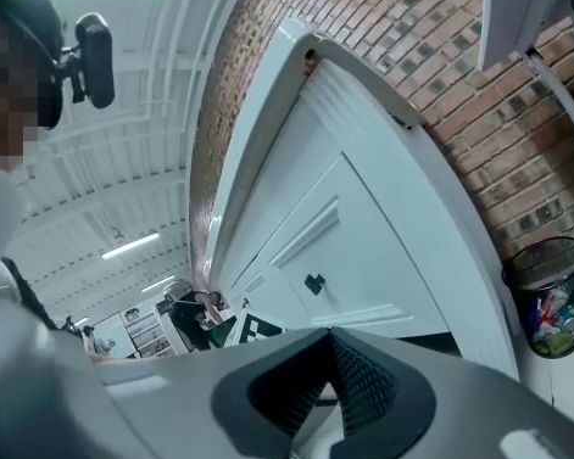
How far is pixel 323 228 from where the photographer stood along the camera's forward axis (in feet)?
0.74

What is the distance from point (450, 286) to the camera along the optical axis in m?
0.12

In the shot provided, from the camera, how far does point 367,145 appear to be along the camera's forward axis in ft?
0.49

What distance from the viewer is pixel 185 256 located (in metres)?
5.16

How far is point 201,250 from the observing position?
3.54 meters

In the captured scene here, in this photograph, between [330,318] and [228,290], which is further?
[228,290]

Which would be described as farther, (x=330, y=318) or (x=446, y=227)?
(x=330, y=318)

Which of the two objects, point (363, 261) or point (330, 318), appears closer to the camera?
point (363, 261)

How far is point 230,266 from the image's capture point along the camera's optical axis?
0.62m

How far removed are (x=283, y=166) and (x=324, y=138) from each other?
0.08 m

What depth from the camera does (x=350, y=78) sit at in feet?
0.49

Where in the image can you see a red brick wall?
(425, 50)

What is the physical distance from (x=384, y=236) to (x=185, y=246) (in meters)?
5.57

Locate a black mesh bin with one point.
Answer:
(549,295)

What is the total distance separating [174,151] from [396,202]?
10.667ft

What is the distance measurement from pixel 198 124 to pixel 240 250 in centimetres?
208.7

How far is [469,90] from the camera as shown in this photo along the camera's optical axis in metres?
0.28

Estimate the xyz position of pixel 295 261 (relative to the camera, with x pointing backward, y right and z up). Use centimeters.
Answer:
(-30.4, 1.3, -5.3)

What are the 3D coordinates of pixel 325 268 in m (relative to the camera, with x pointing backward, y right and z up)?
(-0.251, 0.054, -0.055)
